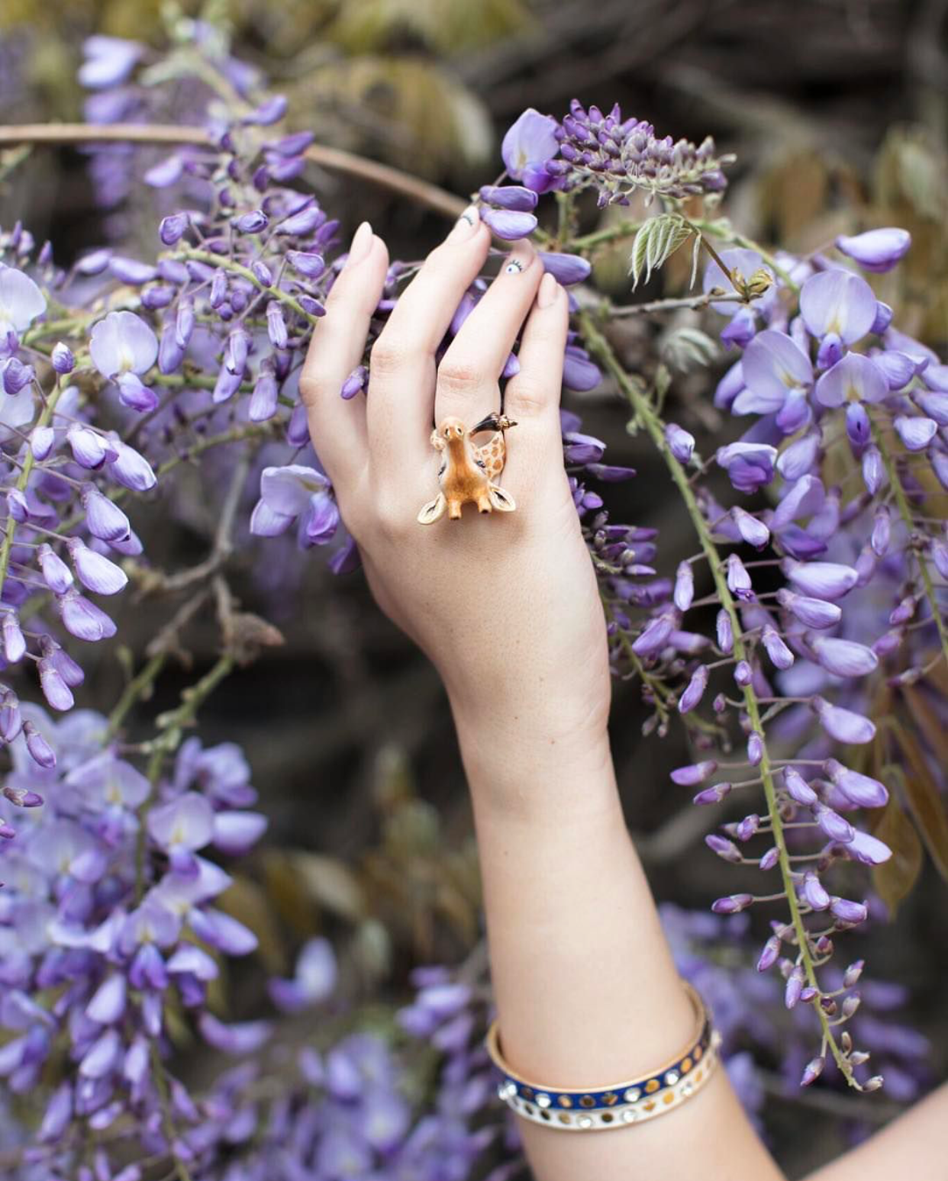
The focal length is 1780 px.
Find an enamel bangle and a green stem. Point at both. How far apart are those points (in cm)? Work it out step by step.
Enamel bangle: at (615, 1095), depth ≈ 55.4 cm
Green stem: at (739, 650), depth ≈ 52.3 cm
Difference in the image plane ≈ 14.4 cm
Depth difference = 55.4 − 52.3 = 3.1 cm
Straight-line distance = √(difference in the image plane² + depth difference²) = √(14.4² + 3.1²) = 14.7 cm
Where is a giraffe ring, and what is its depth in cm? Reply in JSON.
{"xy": [469, 469], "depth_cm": 50.3}
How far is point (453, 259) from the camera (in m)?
0.531
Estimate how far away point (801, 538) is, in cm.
55.0
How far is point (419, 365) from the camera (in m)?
0.521
